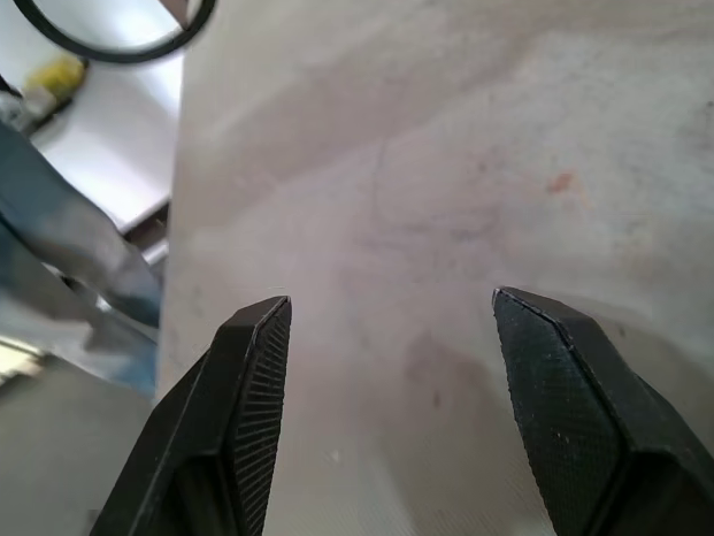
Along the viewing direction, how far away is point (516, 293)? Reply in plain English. From the lens, point (516, 293) is about 0.094 m away.
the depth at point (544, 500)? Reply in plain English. The distance between the lens and point (544, 500) is 0.076 m.
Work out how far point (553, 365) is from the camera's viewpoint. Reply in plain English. In this image, the depth of point (553, 365) is roughly 0.074 m.
